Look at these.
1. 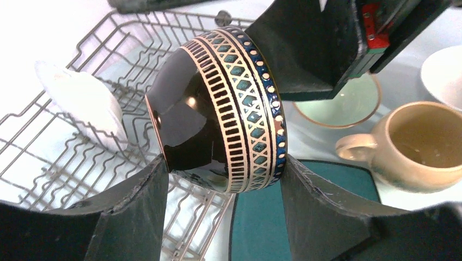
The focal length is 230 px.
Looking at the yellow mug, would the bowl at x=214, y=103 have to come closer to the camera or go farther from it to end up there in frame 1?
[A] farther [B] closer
A
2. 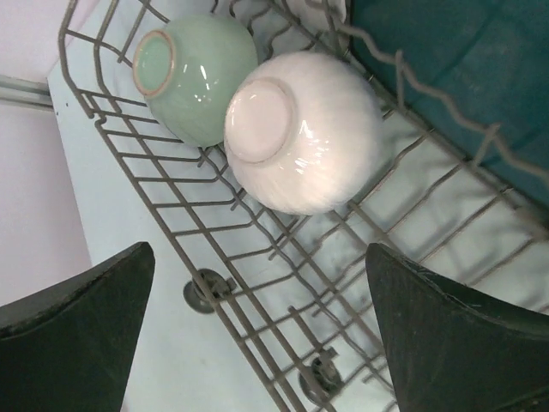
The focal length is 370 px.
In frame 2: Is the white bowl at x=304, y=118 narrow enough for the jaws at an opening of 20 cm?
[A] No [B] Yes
B
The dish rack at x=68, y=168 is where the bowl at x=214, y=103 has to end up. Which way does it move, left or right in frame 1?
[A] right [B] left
B
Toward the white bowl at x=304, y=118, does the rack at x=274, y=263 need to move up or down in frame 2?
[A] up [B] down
A
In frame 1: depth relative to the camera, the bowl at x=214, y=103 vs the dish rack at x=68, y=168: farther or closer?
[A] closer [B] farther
A
